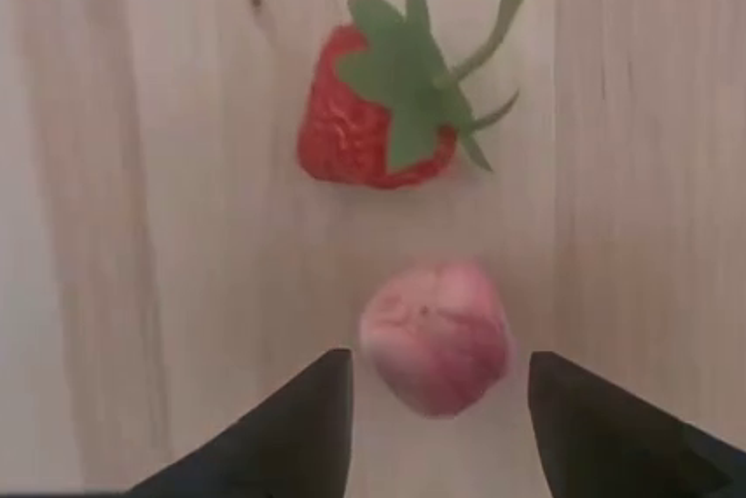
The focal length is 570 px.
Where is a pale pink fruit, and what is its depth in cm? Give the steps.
Position in the image: (435, 338)
Opposite edges: (398, 276), (482, 394)
Span in pixels = sqrt((482 - 398)**2 + (394 - 276)**2) = 145 px
Physical span ~ 2.8 cm
Distance from the camera = focal length * physical span / span in pixels = 570 * 2.8 / 145 = 11.0 cm
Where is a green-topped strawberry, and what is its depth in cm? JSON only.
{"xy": [388, 121], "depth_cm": 9.8}
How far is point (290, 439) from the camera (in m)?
0.07
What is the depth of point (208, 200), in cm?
13.3
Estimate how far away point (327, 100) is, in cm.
10.1
